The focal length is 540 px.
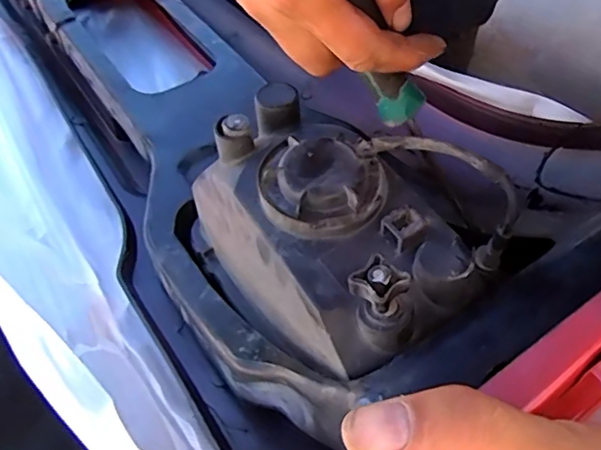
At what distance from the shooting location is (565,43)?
2.091ft

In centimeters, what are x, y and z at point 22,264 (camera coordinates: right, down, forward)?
(-23.0, 3.3, 46.5)

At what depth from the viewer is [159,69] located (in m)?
0.66

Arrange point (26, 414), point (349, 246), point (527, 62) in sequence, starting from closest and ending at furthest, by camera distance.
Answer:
1. point (349, 246)
2. point (26, 414)
3. point (527, 62)

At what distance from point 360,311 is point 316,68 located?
0.411 feet

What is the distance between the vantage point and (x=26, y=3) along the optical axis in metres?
0.69

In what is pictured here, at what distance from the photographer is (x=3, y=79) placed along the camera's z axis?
642 millimetres

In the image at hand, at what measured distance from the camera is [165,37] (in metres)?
0.71

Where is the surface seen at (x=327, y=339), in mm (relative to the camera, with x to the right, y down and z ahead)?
(12, 51, 242)

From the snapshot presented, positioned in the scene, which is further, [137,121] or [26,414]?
[137,121]

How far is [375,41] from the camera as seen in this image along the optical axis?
0.24 m

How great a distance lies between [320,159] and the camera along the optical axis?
27.3cm

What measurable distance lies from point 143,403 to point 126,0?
60.8 cm

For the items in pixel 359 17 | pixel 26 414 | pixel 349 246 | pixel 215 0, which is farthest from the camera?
pixel 215 0

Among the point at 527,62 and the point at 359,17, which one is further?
the point at 527,62

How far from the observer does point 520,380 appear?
16.5 centimetres

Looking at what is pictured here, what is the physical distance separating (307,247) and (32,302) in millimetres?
274

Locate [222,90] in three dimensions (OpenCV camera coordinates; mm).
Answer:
(-75, -131, 534)

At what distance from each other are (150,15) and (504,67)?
479mm

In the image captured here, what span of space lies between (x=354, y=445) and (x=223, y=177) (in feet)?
0.66

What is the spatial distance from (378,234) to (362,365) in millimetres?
63

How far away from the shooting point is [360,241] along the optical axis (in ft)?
0.86

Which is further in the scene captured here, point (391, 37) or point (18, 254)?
point (18, 254)
